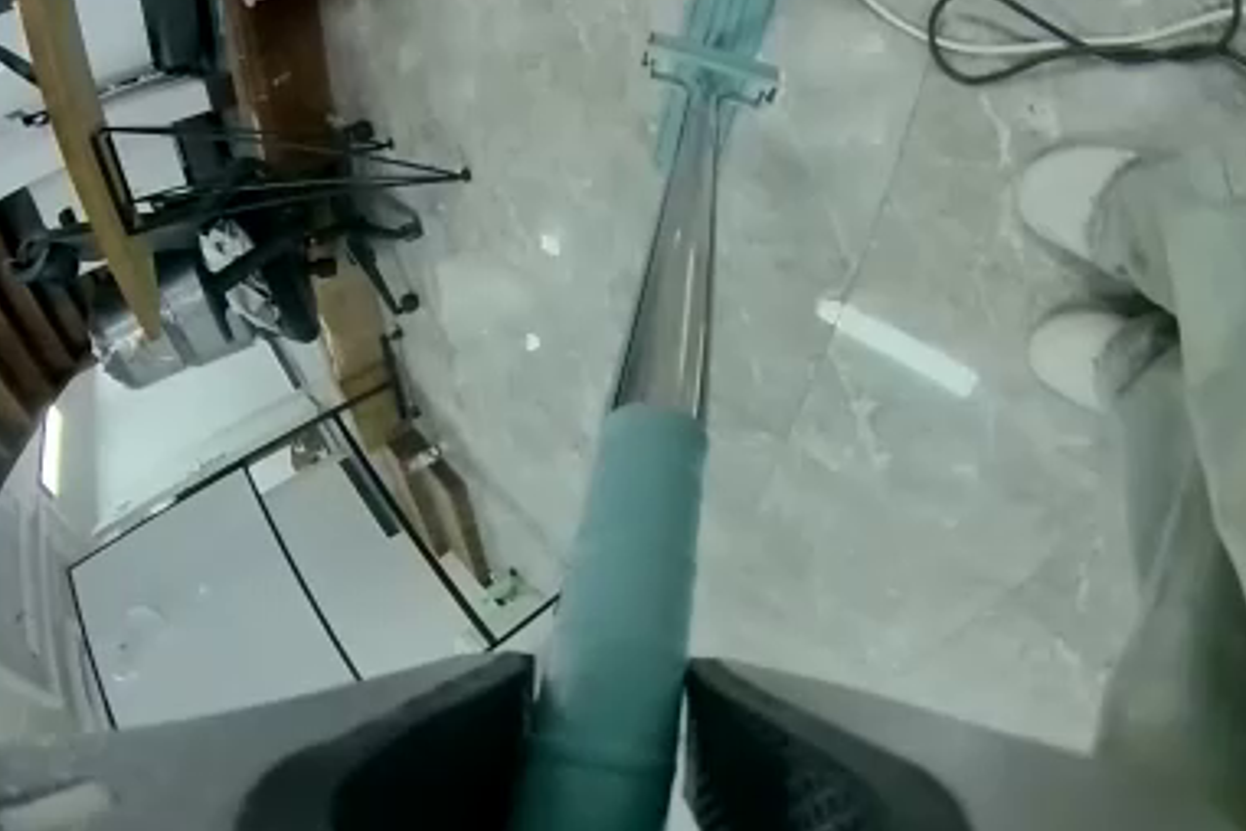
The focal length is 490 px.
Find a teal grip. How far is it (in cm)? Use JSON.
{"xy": [600, 747], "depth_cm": 9.1}
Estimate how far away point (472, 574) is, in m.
2.98
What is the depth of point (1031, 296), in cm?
40.6
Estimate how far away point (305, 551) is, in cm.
322.5
